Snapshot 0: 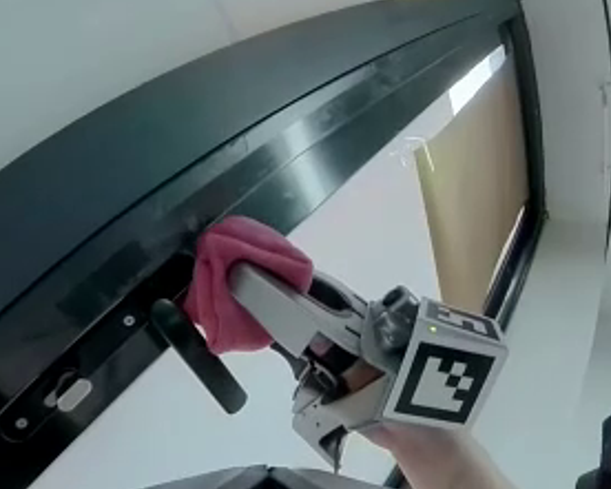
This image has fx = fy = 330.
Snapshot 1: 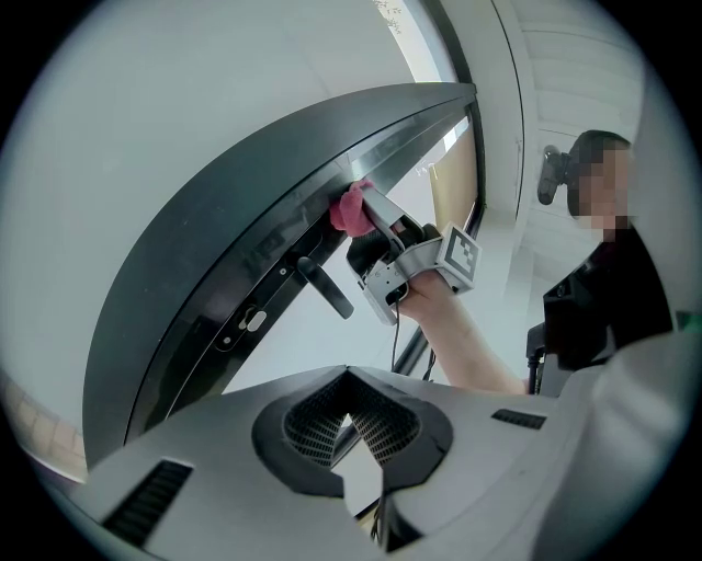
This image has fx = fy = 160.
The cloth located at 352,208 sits 20 centimeters from the camera.
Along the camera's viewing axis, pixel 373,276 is 19 centimeters out.
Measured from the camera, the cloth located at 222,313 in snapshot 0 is 22 centimeters away.
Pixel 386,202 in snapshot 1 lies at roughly 20 centimeters from the camera.
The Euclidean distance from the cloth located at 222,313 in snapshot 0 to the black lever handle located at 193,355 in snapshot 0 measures 4 centimeters.
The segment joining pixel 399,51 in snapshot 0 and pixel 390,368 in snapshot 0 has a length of 41 centimeters.
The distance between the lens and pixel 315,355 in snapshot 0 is 21 centimeters.
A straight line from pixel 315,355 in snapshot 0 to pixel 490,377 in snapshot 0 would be 11 centimeters long.
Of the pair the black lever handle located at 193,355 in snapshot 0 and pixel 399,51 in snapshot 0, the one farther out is pixel 399,51 in snapshot 0.
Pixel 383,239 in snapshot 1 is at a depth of 22 centimeters.
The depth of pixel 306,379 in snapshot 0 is 22 centimeters.
